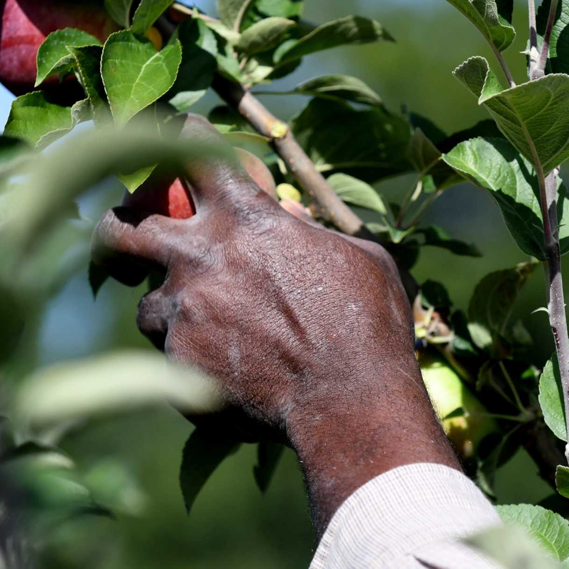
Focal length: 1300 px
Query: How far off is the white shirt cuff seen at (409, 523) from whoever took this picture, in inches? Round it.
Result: 22 in.
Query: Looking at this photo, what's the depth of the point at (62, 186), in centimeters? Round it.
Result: 36 cm.
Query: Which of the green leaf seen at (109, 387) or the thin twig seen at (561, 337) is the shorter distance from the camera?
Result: The green leaf.
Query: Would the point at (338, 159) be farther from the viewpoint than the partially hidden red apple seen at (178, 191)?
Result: Yep.
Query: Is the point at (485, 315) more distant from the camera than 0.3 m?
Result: Yep.
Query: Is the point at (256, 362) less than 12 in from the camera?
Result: Nope.
